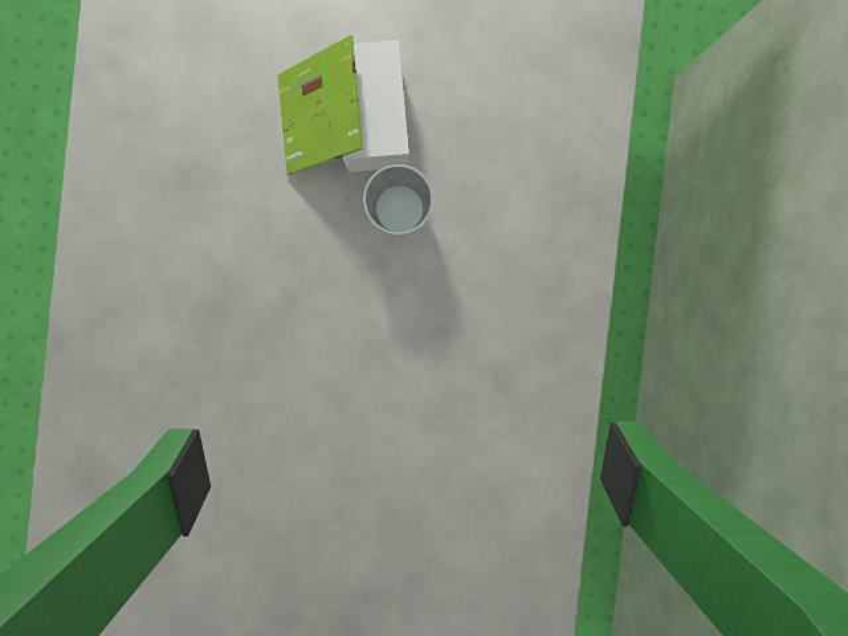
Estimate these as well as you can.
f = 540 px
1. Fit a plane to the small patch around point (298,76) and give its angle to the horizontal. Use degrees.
Approx. 39 degrees
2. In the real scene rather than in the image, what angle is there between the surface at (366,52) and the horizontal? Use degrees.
Approx. 0 degrees
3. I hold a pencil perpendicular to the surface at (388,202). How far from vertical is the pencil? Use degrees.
Approx. 0 degrees
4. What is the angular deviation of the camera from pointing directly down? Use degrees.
Approx. 2 degrees
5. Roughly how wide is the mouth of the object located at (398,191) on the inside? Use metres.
Approx. 0.053 meters
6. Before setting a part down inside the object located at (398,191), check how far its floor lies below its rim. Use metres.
Approx. 0.042 meters
